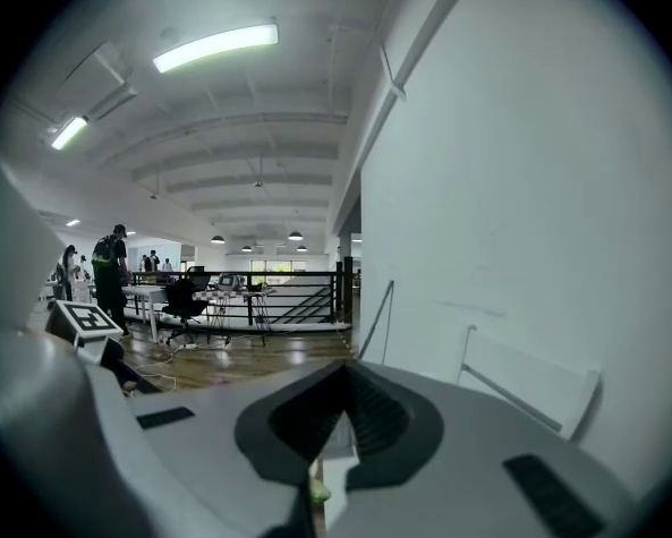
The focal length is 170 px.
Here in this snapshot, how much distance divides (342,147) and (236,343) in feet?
11.21

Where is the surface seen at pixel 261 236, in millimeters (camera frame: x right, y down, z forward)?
(-2360, -1039, 5183)

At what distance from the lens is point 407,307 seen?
0.77 m

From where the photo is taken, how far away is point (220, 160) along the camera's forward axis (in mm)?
2876

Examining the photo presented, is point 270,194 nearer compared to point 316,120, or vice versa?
point 316,120

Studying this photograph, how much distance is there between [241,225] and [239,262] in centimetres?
115.0

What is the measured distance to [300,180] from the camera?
13.287ft

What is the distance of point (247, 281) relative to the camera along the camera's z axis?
253.4 centimetres

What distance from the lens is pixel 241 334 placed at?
7.728 feet

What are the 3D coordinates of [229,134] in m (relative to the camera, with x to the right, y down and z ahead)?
(-1.967, -2.454, 2.421)

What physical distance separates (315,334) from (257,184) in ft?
10.27

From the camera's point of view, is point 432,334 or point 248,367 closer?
point 432,334

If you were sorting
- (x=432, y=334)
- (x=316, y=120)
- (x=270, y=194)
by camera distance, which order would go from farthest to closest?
(x=270, y=194) → (x=316, y=120) → (x=432, y=334)

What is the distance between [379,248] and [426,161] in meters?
0.66

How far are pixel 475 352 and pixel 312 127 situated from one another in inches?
139.66

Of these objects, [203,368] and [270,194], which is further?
[270,194]

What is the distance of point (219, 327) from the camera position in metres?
2.36

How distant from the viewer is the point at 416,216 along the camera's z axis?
707 millimetres

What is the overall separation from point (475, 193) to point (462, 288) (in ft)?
0.94

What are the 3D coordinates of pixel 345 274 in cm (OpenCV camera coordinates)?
(14.5, 9.1, 274.0)

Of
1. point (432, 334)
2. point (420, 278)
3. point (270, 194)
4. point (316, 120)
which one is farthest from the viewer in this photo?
point (270, 194)

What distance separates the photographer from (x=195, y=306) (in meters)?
1.97

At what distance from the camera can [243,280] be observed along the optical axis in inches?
87.94
